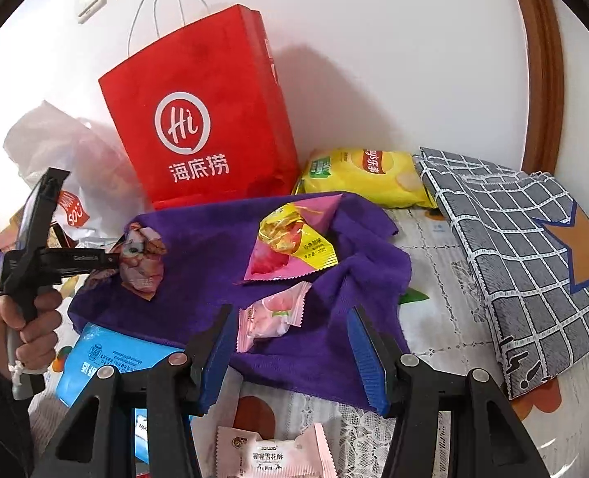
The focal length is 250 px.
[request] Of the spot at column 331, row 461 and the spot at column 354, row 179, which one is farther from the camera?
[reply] the spot at column 354, row 179
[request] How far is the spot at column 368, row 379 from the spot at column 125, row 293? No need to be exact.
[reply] around 31 centimetres
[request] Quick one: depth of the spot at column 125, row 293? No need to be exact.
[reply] around 27 centimetres
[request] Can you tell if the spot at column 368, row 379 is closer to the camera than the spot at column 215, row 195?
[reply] yes
